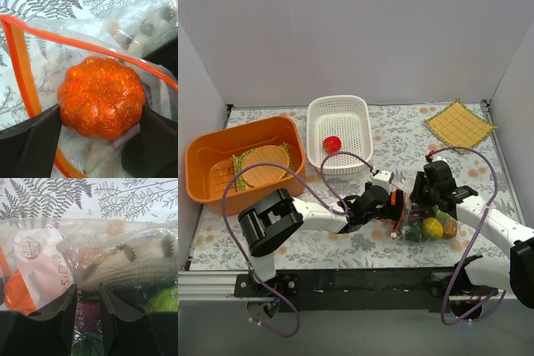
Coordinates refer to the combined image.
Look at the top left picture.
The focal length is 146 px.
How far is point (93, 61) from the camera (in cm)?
13.2
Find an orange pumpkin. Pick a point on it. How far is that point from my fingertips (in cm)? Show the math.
Where the fingertips would meet: pixel (100, 107), depth ≈ 14.9 cm
Orange pumpkin: pixel (101, 92), depth ≈ 11.8 cm
Forward = object depth - fingertip depth = 11.8 - 14.9 = -3.1 cm
Right of the fingertips ≈ 0.1 cm
Down from the fingertips ≈ -1.6 cm
Distance = sqrt(forward^2 + right^2 + down^2) = sqrt((-3.1)^2 + 0.1^2 + (-1.6)^2) = 3.5 cm
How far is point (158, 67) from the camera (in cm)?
12.4
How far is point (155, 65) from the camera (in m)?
0.125
